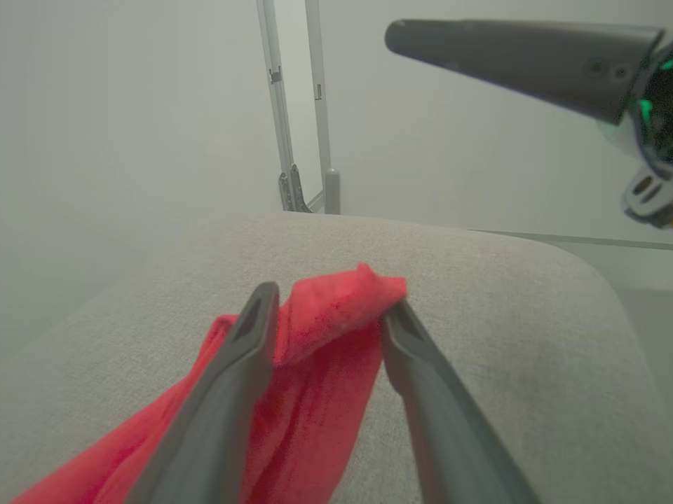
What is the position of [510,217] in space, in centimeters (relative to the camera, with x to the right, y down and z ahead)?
(41.4, -8.3, 82.5)

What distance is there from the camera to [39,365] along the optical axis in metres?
0.269

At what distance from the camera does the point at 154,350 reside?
0.274 meters

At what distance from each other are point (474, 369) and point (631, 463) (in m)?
0.100

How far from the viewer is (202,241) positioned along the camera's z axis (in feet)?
1.555

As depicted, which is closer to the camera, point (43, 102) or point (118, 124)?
point (43, 102)

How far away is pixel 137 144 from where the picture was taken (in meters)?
0.621

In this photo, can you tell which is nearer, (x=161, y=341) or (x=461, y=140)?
(x=161, y=341)

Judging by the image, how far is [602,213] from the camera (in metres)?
0.762

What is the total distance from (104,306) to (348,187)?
0.673 m

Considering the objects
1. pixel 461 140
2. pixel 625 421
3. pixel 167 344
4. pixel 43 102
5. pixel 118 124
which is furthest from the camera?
pixel 461 140

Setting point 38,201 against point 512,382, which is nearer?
point 512,382

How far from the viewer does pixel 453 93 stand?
728mm

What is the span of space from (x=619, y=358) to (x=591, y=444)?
0.288ft

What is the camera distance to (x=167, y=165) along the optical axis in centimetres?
68.9

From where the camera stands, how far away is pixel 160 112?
65.4cm

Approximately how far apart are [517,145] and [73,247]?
863 mm

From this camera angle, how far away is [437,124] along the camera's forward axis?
2.521 feet

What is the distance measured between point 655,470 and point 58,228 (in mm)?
717

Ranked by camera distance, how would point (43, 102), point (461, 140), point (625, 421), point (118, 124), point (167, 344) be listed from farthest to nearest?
point (461, 140) > point (118, 124) > point (43, 102) > point (167, 344) > point (625, 421)

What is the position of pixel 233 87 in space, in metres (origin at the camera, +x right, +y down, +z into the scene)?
(-0.243, -0.391, 0.822)

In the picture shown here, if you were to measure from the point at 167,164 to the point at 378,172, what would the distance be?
1.564 feet

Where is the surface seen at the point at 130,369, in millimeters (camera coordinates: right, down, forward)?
(-158, 90, 255)
